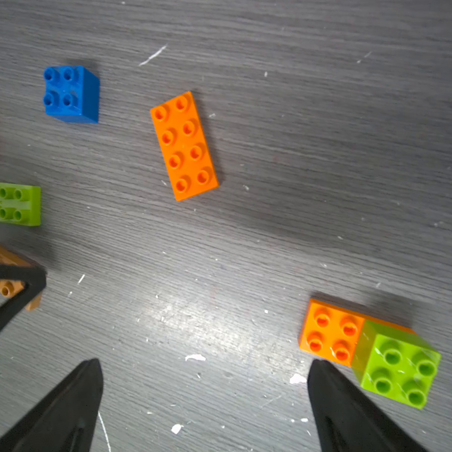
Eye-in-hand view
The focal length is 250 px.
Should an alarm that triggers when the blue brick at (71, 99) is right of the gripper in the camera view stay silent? Yes.
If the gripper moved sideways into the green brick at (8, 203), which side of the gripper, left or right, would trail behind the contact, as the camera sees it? Right.
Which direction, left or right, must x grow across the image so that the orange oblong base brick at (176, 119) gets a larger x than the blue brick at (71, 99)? Right.
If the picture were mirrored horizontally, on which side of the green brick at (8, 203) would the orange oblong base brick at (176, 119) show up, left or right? Left.
